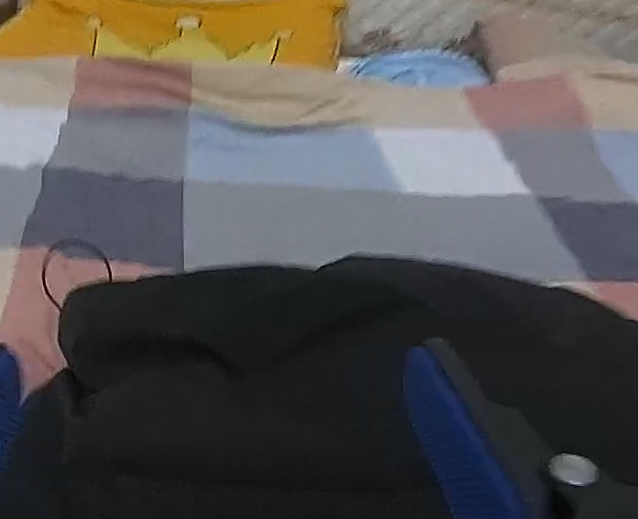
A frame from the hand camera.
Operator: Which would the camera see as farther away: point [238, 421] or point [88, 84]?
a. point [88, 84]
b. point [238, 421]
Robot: a.
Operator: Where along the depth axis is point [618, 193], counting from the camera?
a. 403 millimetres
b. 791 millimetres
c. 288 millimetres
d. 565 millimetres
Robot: b.
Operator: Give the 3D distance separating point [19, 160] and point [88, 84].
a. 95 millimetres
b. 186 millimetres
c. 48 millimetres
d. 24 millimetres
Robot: b.
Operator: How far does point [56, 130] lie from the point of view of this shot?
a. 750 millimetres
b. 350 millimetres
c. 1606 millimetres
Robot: a.
